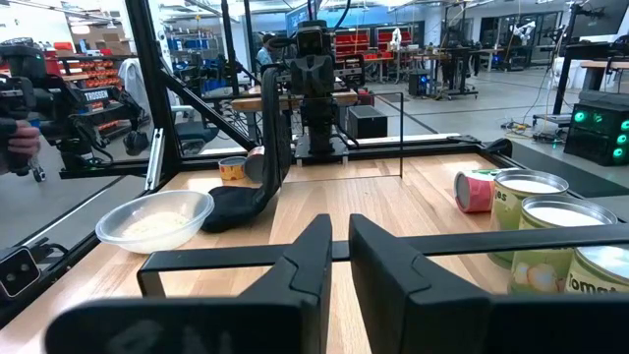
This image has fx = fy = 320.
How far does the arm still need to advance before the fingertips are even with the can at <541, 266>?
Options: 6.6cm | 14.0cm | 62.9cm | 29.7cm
14.0cm
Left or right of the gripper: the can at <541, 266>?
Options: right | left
right
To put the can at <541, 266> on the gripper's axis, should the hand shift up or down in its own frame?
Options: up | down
down
